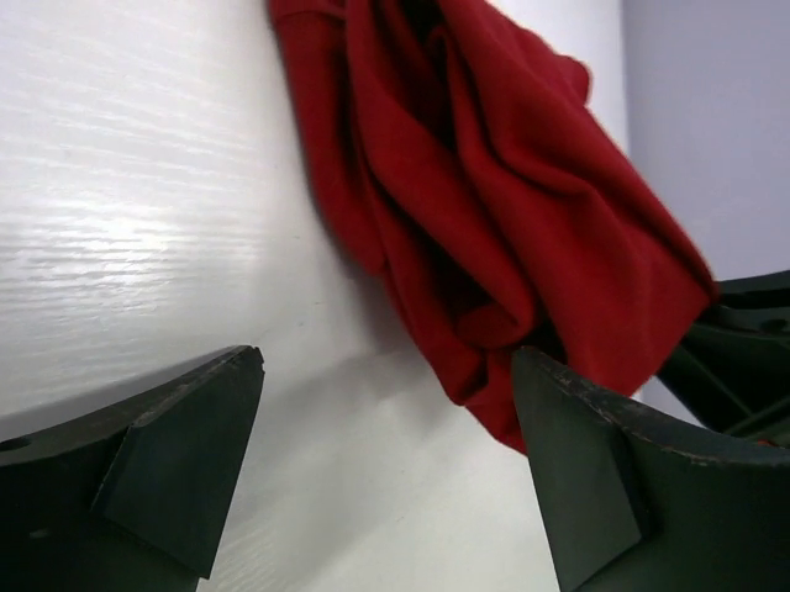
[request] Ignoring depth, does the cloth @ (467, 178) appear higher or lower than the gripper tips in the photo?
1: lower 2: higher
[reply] 2
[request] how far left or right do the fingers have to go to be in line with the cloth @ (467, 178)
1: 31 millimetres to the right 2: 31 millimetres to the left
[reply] 1
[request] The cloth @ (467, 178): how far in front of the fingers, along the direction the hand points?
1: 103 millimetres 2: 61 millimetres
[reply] 2
